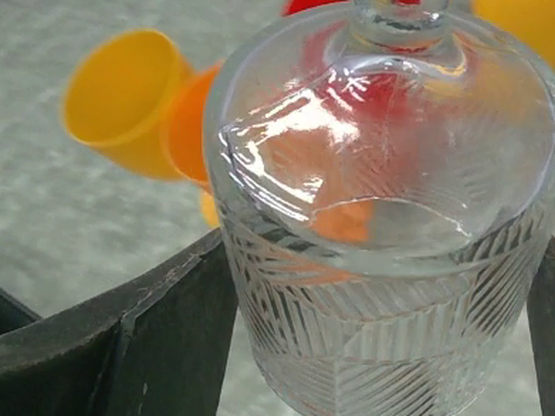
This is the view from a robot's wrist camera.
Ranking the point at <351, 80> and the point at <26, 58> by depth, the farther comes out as the point at <26, 58>.
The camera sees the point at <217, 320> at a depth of 138 mm.
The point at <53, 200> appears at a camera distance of 628 mm.
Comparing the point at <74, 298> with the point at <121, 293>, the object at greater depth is the point at <74, 298>.
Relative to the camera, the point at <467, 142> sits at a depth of 108 mm.
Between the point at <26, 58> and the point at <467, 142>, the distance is 711 mm.
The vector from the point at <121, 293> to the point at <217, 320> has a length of 33 mm.
